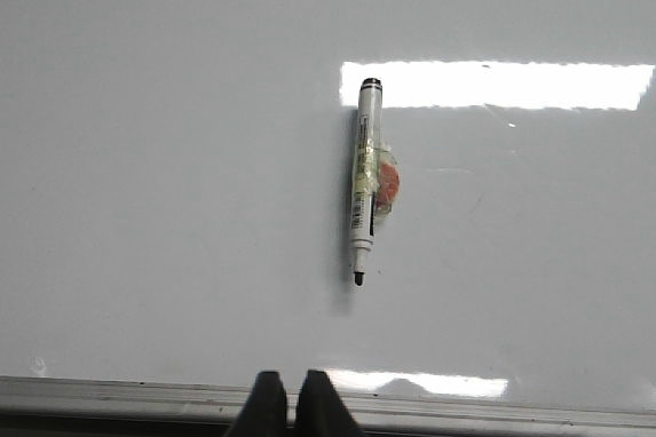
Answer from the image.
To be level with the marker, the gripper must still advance 23.8 centimeters.
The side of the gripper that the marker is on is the right.
